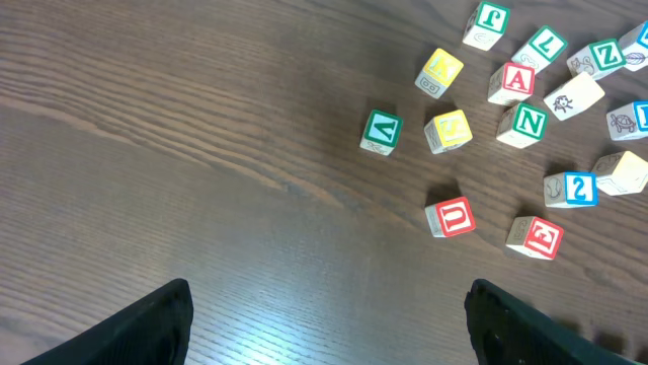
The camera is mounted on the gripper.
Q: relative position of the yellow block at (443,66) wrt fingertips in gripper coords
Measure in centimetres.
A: Right by 11.2 centimeters, up by 3.4 centimeters, forward by 25.8 centimeters.
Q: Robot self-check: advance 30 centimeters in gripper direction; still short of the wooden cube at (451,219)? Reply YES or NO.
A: NO.
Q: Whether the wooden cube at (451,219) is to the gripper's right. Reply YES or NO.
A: YES.
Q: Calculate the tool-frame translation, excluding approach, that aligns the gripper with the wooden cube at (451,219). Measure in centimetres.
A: Right by 11.0 centimeters, down by 8.4 centimeters.
